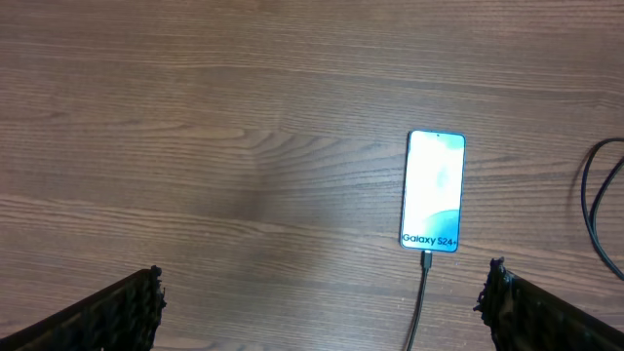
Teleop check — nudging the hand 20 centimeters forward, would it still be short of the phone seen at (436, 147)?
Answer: yes
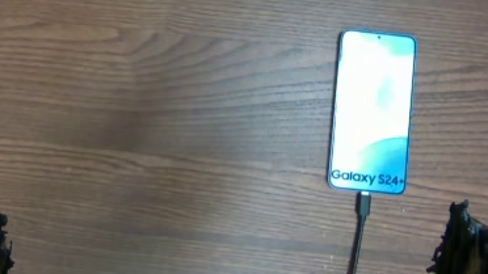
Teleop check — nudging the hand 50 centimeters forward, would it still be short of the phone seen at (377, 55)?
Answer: no
